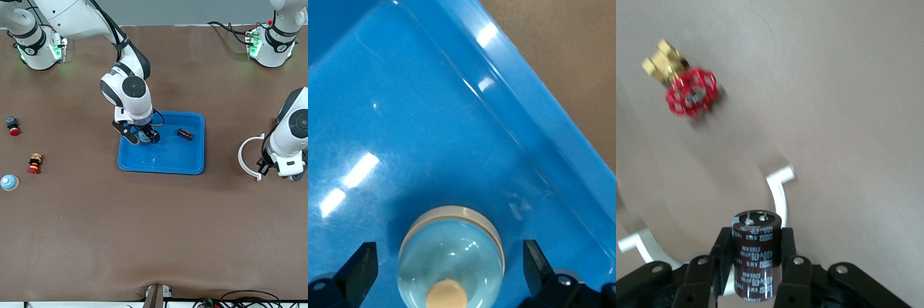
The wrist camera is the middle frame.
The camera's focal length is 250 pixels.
[request] Robot, is the blue bell @ (450, 256) under 6 centimetres from your finger tips?
[reply] yes
